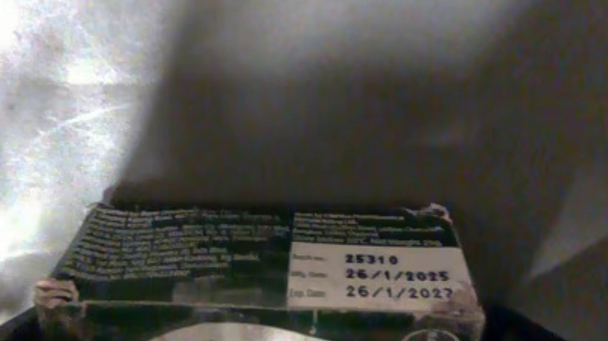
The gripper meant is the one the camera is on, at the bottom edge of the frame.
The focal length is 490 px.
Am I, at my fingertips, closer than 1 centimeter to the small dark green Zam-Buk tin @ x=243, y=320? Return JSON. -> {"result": false}
